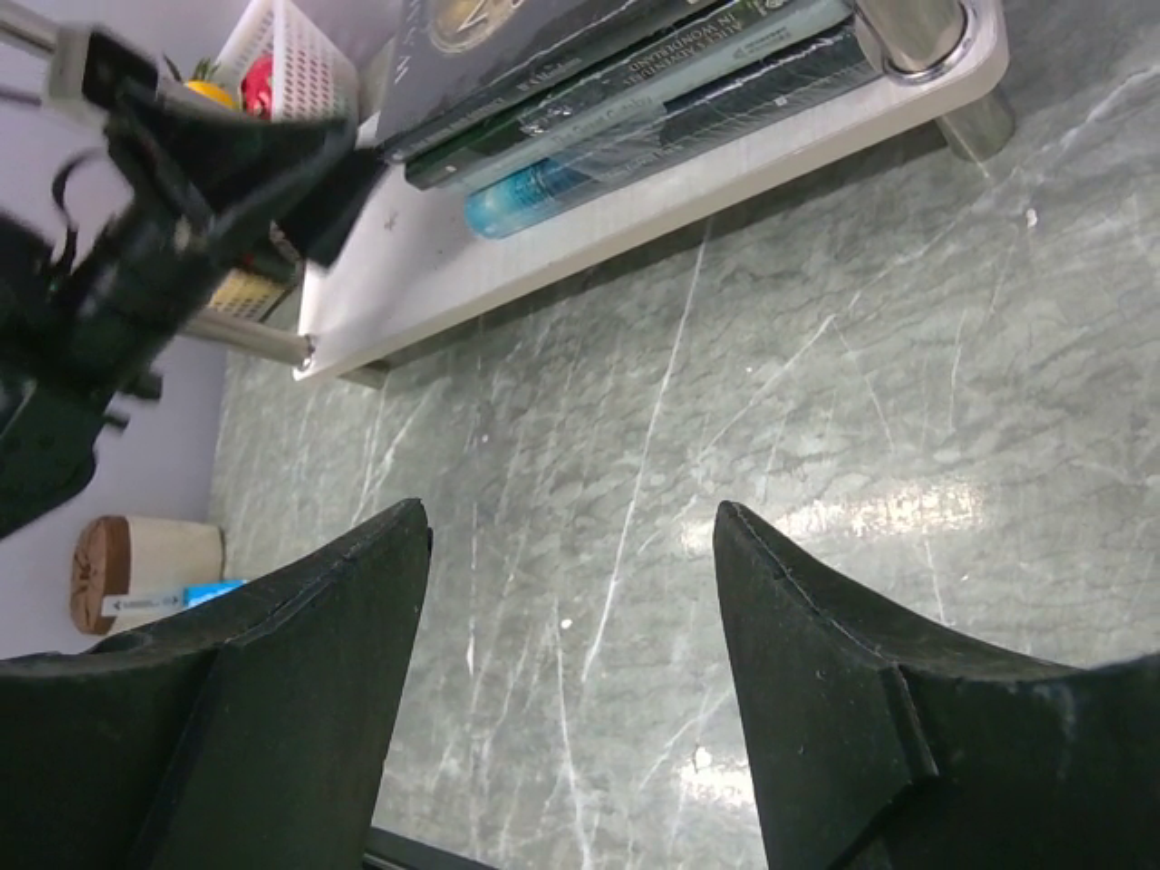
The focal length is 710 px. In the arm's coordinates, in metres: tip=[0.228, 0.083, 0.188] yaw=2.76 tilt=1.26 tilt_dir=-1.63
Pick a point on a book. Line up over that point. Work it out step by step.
Book: pixel (473, 58)
Spot straight below the gripper: (916, 563)
Error right in the image ≈ -0.097 m
Error up in the image ≈ 0.198 m
Image right, in the arm's axes = (cos(yaw), sin(yaw)) = (cos(2.76), sin(2.76)) = (-0.928, 0.372)
Image up, in the arm's axes = (-sin(yaw), cos(yaw)) = (-0.372, -0.928)
Move = error right × image right + error up × image up = -0.097 × (-0.928, 0.372) + 0.198 × (-0.372, -0.928) = (0.016, -0.220) m
New position = tip + move = (0.228, 0.083) + (0.016, -0.220) = (0.244, -0.137) m
Length of the move = √(0.016² + (-0.220)²) = 0.221 m
Lined up to begin with (within 0.02 m)? 0.221 ≥ 0.02, so no
